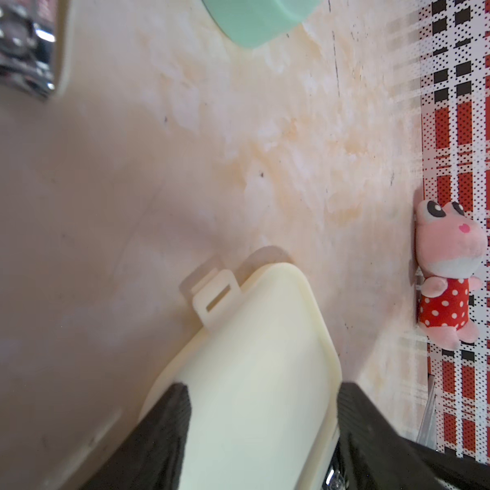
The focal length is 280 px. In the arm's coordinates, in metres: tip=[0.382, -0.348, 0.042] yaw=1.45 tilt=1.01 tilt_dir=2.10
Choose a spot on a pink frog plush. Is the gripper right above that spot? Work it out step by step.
Pink frog plush: pixel (449, 237)
Where the gripper would land: (218, 381)
Gap right in the image ~ 0.381 m
Gap up in the image ~ 0.074 m
Image right, in the arm's axes = (cos(yaw), sin(yaw)) = (cos(1.45), sin(1.45)) = (0.121, 0.993)
Image up, in the arm's axes = (-sin(yaw), cos(yaw)) = (-0.993, 0.121)
Move = gap right * image right + gap up * image up = 0.381 * (0.121, 0.993) + 0.074 * (-0.993, 0.121) = (-0.027, 0.387) m
Goal = tip + move = (0.382, -0.348) + (-0.027, 0.387) = (0.355, 0.039) m
Distance to move = sqrt((-0.027)**2 + 0.387**2) = 0.388 m
Lined up (within 0.02 m)? 0.388 >= 0.02, so no
